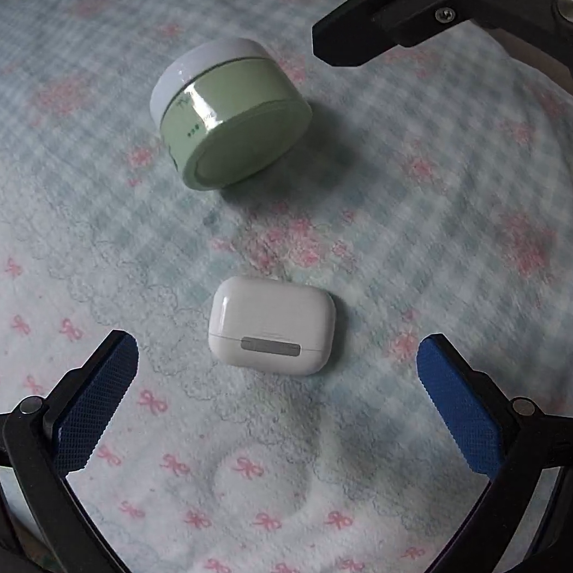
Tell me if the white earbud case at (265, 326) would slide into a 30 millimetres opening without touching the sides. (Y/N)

N

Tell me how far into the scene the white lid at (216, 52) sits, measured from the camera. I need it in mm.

127 millimetres

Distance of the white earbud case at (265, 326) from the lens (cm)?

14.6 centimetres

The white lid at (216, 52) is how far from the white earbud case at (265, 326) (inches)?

4.8 inches

